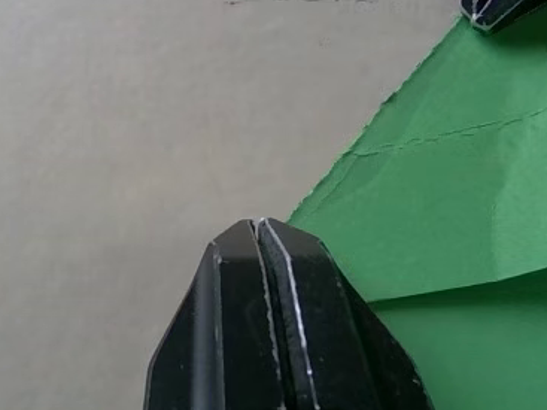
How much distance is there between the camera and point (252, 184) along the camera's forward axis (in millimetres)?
108

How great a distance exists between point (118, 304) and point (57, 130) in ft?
0.129

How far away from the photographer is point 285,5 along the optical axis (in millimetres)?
128

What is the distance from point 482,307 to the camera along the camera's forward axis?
0.095 m

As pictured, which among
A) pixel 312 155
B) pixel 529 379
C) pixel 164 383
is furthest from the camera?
pixel 312 155

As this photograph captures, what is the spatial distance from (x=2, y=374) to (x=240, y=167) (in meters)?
0.055

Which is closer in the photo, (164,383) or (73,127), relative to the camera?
(164,383)

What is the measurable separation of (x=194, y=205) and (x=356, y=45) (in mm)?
48

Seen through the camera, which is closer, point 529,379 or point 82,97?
point 529,379

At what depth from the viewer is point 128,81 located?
11.9 cm

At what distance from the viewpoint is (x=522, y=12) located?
119 millimetres

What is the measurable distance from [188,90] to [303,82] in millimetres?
23

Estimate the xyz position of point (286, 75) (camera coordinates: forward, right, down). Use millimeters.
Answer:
(119, 2, -26)

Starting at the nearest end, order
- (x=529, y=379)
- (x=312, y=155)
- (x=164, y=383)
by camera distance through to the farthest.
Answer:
(x=164, y=383), (x=529, y=379), (x=312, y=155)

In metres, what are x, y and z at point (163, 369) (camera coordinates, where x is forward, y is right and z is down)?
(0.066, -0.013, 0.019)

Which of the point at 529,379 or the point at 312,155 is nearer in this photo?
the point at 529,379

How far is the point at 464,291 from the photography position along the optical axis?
9.6cm

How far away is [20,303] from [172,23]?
67 millimetres

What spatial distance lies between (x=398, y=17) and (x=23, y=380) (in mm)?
101

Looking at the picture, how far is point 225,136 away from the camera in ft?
0.368

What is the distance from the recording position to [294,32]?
125 millimetres

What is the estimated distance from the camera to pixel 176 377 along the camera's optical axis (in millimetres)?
64

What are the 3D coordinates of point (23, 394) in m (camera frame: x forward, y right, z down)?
(0.092, -0.041, 0.031)
